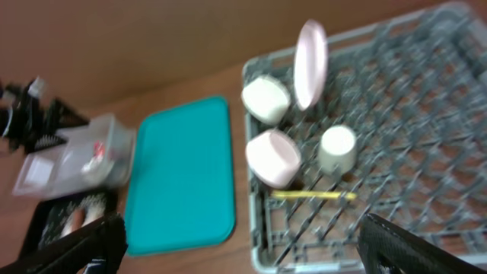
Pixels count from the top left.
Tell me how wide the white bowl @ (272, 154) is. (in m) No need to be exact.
0.10 meters
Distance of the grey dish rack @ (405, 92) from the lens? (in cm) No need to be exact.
54 centimeters
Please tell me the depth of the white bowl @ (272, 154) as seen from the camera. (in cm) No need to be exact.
45 centimeters
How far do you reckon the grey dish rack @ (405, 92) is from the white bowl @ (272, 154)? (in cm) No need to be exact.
34 centimeters
